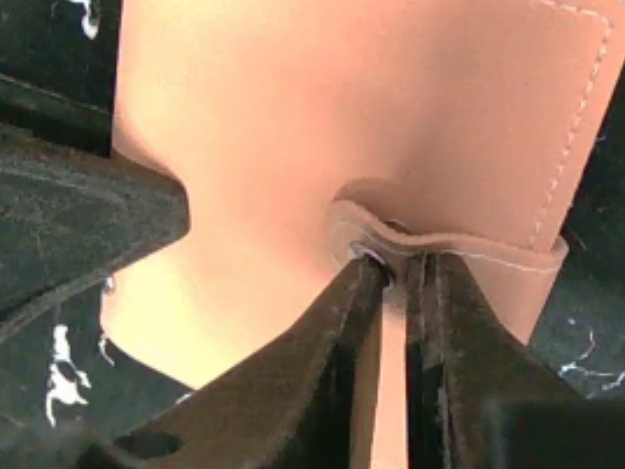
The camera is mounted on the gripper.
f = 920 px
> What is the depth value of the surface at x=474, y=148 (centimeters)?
14.0 cm, roughly.
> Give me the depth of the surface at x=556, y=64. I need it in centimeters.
About 12.9 cm.
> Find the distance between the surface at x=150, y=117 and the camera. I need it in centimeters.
Somewhere near 16.1 cm.
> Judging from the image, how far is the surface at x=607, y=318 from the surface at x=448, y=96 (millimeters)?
55 mm
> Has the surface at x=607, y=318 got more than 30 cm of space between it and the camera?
No.
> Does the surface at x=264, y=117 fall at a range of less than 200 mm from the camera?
Yes.
